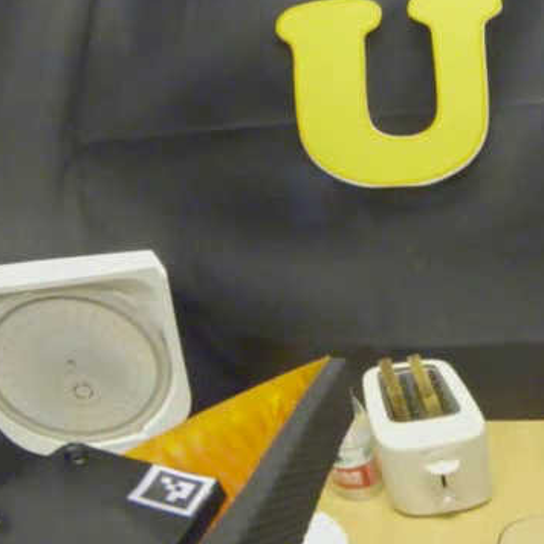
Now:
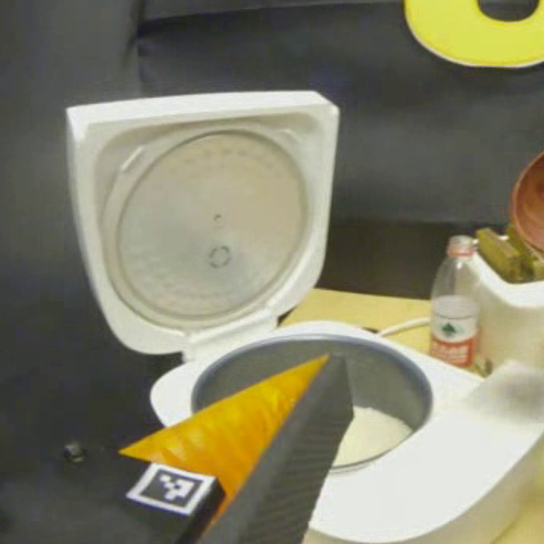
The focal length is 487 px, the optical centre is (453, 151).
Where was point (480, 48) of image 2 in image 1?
[380, 167]
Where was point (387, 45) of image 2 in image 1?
[294, 168]
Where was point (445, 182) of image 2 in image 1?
[358, 303]
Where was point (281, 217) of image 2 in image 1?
[138, 365]
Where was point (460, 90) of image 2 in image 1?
[369, 214]
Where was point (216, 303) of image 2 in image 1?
[93, 429]
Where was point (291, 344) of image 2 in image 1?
hidden
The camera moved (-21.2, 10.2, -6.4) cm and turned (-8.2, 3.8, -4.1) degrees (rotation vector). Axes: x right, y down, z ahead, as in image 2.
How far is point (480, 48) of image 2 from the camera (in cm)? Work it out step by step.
Same point in image 1: (380, 167)
Lens distortion: too large to triangulate
Estimated depth ≈ 80.8 cm
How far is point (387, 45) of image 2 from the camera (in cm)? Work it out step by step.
Same point in image 1: (294, 168)
Lens distortion: too large to triangulate
Estimated depth ≈ 81.6 cm
